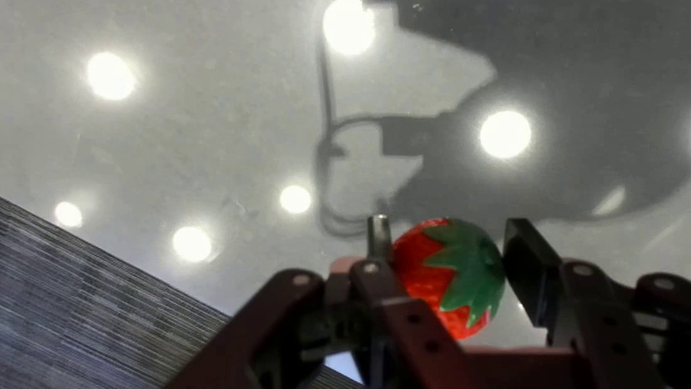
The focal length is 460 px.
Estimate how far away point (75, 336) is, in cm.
206.6
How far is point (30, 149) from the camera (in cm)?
40.2
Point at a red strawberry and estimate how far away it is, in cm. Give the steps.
Pixel: (451, 278)
Edges: (411, 228), (496, 311)
Span in pixels = √((496 - 411)² + (311 - 228)²) = 119 px
Real span ≈ 4.1 cm
Depth = focal length · real span / span in pixels = 460 · 4.1 / 119 = 15.8 cm
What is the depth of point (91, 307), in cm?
196.3
